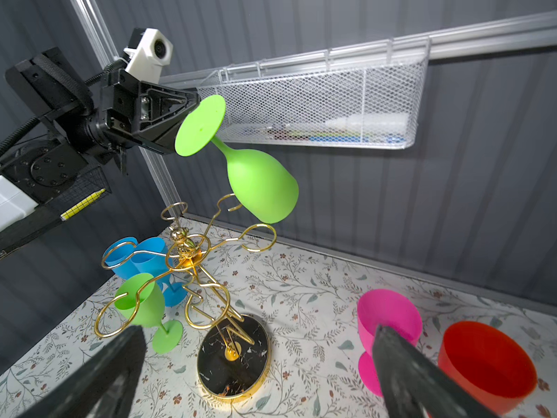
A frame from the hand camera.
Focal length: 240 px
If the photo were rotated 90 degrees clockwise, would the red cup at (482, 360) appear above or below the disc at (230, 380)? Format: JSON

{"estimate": "below"}

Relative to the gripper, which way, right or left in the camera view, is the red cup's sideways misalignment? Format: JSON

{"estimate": "right"}

